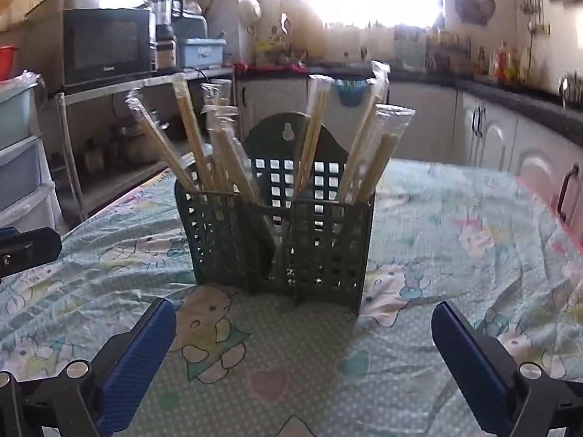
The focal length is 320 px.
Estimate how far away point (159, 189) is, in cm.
55.7
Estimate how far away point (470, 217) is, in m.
0.434
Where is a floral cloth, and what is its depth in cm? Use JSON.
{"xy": [281, 425], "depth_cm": 18.0}
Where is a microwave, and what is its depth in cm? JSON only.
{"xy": [90, 46], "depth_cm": 73.5}
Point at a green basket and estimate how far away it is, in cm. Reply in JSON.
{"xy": [322, 234], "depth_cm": 25.7}
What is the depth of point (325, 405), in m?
0.194
